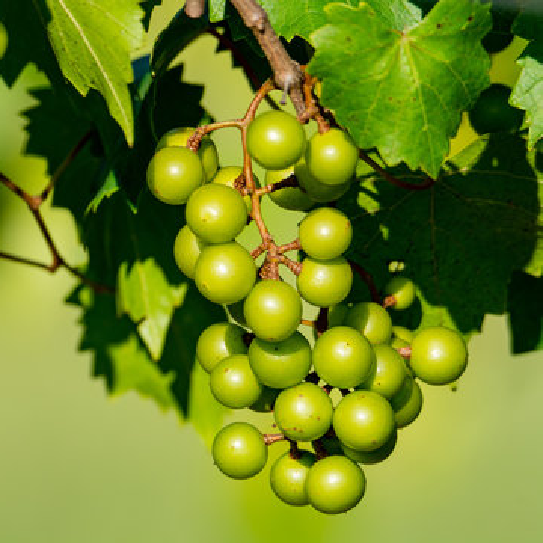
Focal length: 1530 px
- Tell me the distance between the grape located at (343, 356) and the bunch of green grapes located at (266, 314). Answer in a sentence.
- Measured point to point, the grape located at (343, 356) and the bunch of green grapes located at (266, 314) are 0.027 m apart.
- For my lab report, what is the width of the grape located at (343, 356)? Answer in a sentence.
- A grasp on the grape located at (343, 356) requires a jaw opening of about 0.019 m.
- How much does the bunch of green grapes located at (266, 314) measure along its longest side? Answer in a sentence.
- The real-world length of the bunch of green grapes located at (266, 314) comes to approximately 0.118 m.
